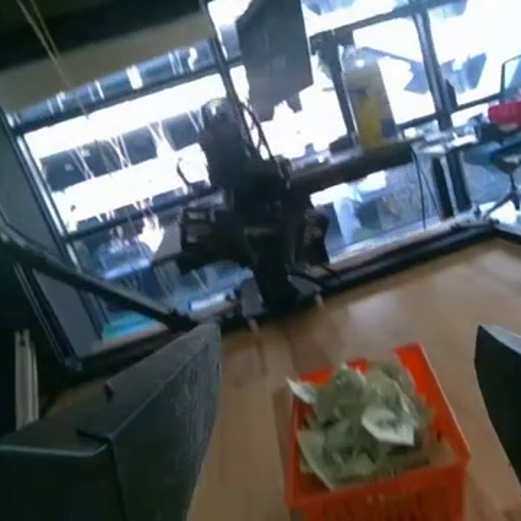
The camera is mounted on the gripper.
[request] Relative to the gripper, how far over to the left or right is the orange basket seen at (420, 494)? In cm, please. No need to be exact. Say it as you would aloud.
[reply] Right: six centimetres.
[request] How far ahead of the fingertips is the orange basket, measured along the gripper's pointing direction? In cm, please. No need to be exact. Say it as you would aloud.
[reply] Twelve centimetres.
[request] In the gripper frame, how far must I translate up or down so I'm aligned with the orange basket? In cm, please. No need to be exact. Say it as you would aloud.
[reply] Down: seventeen centimetres.
